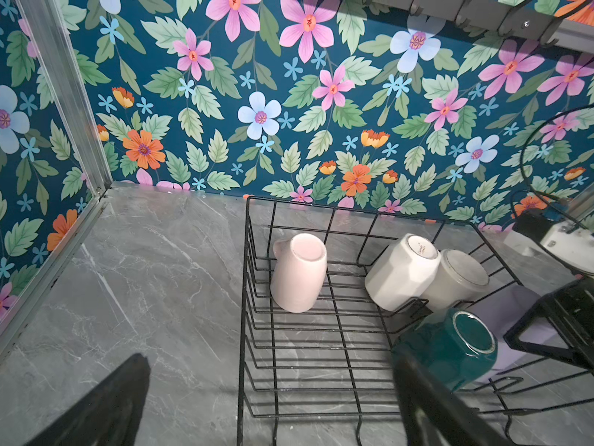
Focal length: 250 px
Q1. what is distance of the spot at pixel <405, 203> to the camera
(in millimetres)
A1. about 679 mm

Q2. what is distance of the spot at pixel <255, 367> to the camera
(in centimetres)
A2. about 34.5 cm

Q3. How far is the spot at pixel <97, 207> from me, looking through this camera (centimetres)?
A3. about 47.3 cm

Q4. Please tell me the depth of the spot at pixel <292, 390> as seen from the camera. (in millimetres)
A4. about 332 mm

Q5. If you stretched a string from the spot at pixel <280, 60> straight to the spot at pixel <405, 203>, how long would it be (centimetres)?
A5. about 44.8 cm

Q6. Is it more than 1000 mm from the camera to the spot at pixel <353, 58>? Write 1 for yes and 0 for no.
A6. 0

